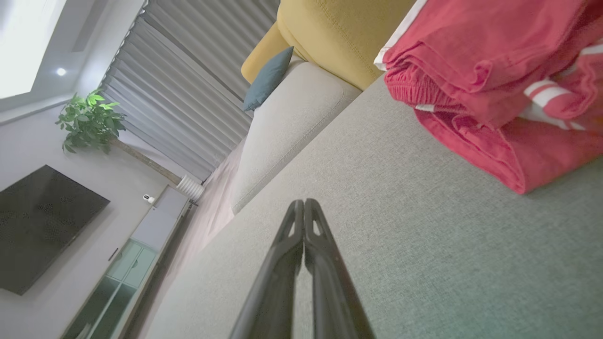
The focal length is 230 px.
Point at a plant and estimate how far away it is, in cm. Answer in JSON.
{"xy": [89, 120], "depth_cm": 284.3}
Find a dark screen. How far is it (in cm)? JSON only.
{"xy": [43, 226], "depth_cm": 200.0}
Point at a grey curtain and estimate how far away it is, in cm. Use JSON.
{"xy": [188, 84], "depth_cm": 346.2}
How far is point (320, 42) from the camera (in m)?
0.643
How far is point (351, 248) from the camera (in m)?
0.217
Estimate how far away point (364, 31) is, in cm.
47.9
